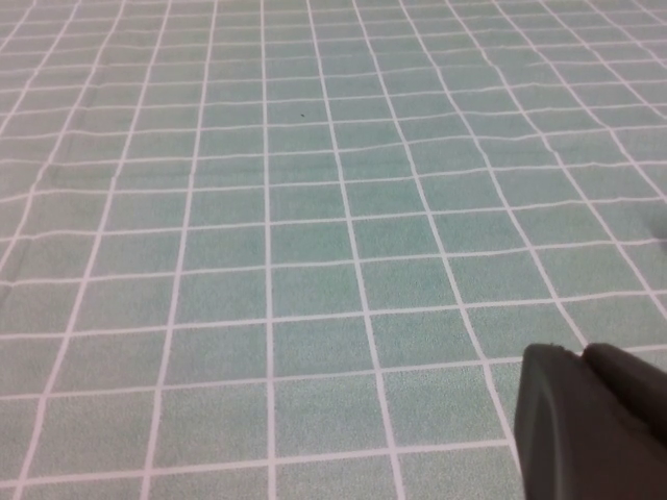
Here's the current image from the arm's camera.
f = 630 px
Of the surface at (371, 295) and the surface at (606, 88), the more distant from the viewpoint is the surface at (606, 88).
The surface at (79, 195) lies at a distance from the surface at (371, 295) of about 8 in.
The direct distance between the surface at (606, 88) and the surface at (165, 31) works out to 15 in.
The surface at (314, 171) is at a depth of 16 in.
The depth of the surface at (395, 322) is 12 in.
